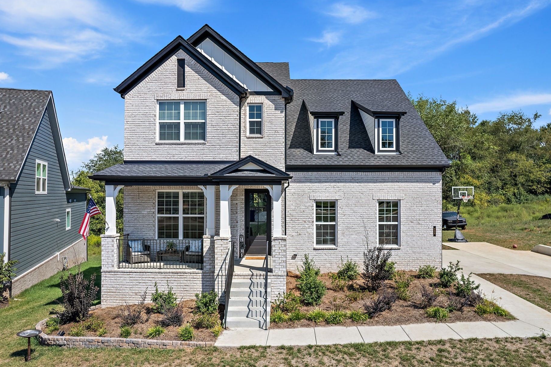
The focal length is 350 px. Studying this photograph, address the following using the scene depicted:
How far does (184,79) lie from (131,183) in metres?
4.47

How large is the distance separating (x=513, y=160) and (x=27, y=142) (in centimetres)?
5299

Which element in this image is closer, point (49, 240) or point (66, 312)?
point (66, 312)

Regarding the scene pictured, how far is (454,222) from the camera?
31.2 m

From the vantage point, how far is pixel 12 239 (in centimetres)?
1476

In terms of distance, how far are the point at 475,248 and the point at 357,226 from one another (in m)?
12.3

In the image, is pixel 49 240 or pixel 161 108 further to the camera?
pixel 49 240

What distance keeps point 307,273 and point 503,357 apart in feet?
20.8

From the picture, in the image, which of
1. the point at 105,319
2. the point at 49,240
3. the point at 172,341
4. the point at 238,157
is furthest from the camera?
the point at 49,240

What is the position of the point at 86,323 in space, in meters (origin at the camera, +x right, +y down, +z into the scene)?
(-5.43, 4.02, 10.22)

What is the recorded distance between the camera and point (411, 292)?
12.1 m

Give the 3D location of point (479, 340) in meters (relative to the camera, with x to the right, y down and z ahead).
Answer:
(5.24, 4.03, 8.93)

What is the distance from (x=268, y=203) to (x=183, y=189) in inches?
141

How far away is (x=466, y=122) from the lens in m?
46.7

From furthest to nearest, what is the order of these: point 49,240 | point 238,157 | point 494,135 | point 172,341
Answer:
point 494,135 > point 49,240 > point 238,157 > point 172,341

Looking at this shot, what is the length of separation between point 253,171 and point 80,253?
17710 mm

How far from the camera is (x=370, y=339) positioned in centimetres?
910

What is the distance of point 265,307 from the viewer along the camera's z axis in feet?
35.5

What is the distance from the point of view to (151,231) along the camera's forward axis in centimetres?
1383

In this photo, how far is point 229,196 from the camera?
483 inches

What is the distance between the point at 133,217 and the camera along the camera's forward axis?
13823 millimetres

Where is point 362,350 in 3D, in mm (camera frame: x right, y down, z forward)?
(2122, 4077, 8534)

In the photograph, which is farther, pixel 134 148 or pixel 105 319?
pixel 134 148
